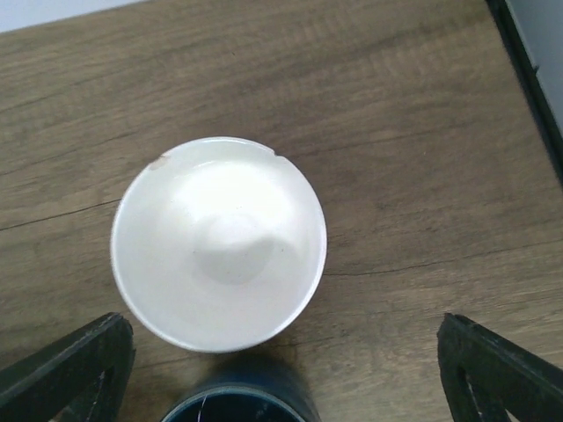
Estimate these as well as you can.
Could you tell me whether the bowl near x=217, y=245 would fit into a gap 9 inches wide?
yep

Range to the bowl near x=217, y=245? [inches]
~9.4 inches

